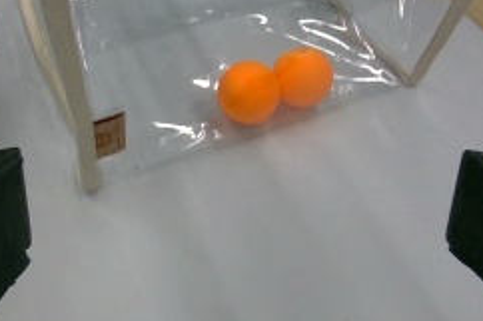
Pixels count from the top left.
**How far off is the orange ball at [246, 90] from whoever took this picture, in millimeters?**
266

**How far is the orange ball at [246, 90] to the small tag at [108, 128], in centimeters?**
9.1

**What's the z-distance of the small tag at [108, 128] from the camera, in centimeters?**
22.0

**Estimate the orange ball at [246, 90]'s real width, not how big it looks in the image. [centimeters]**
3.7

